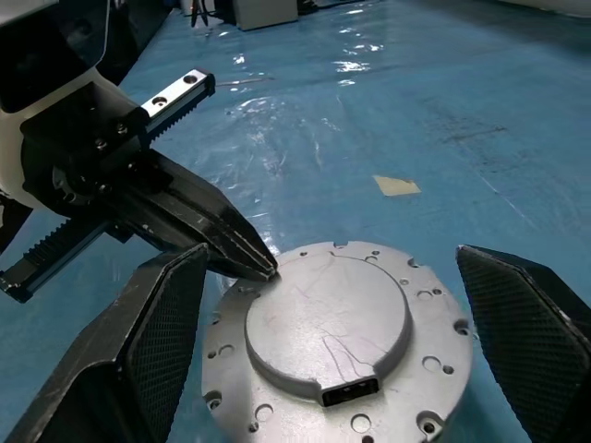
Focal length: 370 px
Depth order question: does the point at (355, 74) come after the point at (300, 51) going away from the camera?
No.

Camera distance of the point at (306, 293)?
12.4 centimetres.

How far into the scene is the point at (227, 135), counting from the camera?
35.8 centimetres.

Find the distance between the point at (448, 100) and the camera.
36.3 centimetres.

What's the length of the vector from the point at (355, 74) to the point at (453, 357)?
41.6 centimetres.

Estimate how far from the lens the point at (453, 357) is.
10.5 centimetres.

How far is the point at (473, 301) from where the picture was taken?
9.4 centimetres.

